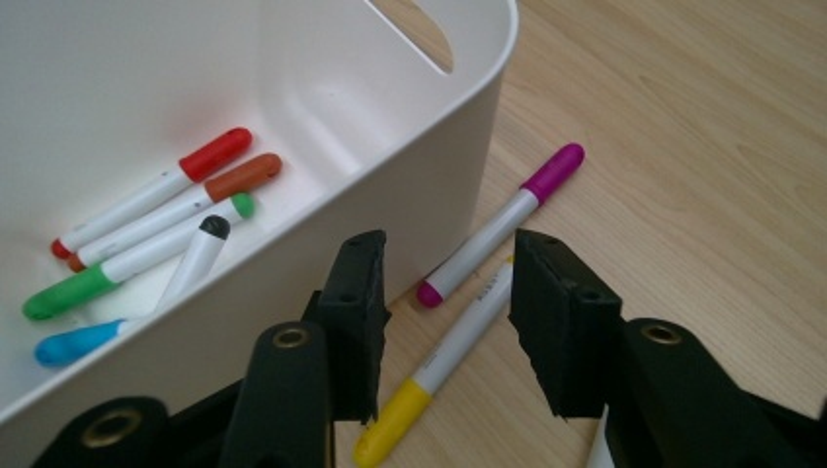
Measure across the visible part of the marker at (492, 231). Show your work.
Real size ≈ 13.3 cm
Opposite edges: (421, 302), (580, 147)
Apparent size = √((580 − 421)² + (302 − 147)²) = 222 px
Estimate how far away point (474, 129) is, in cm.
12.9
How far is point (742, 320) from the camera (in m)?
0.225
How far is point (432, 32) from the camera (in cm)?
31.4
